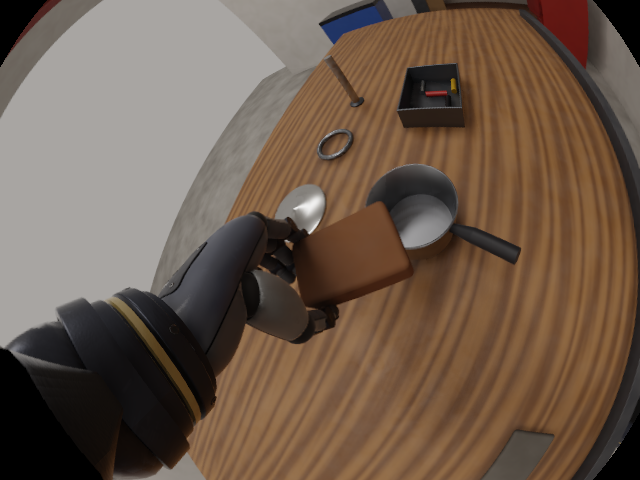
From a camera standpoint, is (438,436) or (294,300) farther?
(438,436)

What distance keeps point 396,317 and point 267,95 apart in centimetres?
464.3

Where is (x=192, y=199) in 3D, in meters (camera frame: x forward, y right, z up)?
(3.601, -2.402, 0.763)

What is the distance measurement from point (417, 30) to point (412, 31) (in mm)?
27

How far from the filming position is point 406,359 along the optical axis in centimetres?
30.0

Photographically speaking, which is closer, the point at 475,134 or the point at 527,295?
the point at 527,295

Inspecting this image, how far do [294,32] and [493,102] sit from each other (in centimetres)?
375.5

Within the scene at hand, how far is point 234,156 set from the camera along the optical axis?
3124 mm

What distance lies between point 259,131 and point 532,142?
335.3cm

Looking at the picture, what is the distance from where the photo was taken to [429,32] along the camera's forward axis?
1.904 feet

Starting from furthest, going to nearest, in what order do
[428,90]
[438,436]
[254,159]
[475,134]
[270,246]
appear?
[254,159] → [428,90] → [475,134] → [438,436] → [270,246]

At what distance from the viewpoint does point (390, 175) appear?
1.160 ft

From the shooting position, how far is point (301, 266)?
18.0 cm

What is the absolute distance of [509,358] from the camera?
0.205 m

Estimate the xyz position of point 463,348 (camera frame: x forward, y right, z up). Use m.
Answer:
(0.256, 0.220, -0.166)

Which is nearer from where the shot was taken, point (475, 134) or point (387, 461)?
point (387, 461)

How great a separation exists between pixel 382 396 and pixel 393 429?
0.068 meters

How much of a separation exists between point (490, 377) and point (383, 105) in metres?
0.692

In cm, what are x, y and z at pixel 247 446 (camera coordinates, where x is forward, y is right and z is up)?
(37.0, -19.0, -54.2)

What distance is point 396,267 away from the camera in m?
0.140

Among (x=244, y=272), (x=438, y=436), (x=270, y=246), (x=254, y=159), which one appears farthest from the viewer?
(x=254, y=159)

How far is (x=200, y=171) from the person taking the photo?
158.34 inches

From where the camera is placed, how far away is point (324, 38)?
2.422m
